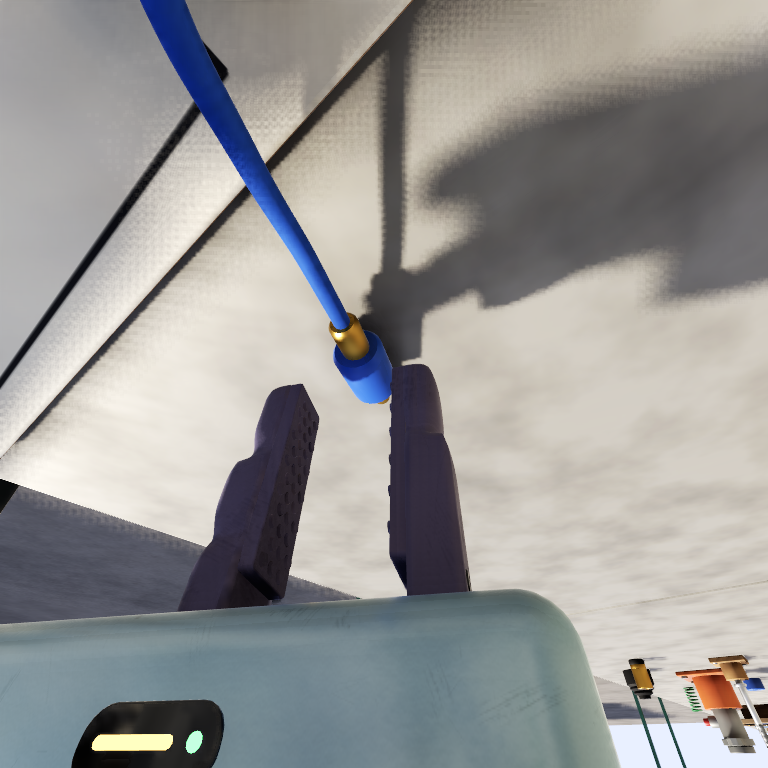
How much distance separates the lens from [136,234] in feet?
0.321

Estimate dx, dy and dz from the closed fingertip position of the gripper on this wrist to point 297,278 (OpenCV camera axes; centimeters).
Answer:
(-3.1, -3.5, 0.8)

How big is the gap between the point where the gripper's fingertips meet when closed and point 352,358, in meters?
0.018

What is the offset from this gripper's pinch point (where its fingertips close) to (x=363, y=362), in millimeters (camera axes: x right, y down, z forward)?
(-10, -8, 8)

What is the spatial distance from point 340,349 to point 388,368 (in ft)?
0.066

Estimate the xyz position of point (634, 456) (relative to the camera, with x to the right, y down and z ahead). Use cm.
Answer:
(12.6, 3.6, 20.2)

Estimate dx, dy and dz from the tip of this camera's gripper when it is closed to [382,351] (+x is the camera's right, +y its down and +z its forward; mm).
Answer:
(-4, -12, 11)

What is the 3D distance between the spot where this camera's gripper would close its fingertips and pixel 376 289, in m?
0.034

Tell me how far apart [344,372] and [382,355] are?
1.3 centimetres

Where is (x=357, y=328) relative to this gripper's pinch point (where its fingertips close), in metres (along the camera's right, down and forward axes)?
(-0.011, -0.018, -0.001)

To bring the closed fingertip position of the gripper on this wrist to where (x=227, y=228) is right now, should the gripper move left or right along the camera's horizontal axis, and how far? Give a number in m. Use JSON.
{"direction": "left", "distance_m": 0.048}

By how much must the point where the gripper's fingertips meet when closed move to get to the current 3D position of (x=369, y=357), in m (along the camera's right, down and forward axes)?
(-0.008, -0.010, 0.008)

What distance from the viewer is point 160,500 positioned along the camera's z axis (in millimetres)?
238

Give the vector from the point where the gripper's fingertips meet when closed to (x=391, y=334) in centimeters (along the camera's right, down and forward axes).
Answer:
(-0.1, -1.9, 2.5)

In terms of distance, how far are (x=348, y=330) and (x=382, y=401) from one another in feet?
0.156

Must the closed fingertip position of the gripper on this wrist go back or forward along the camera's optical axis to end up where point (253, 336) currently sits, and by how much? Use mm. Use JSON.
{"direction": "forward", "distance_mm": 26}

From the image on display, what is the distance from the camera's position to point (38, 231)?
0.097 meters

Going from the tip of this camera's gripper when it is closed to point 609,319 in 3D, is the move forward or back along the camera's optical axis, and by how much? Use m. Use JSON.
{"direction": "forward", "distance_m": 0.020}

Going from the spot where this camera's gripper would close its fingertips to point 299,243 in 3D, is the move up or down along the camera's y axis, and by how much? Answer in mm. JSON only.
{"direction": "up", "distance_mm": 32}

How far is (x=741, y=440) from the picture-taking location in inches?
7.52
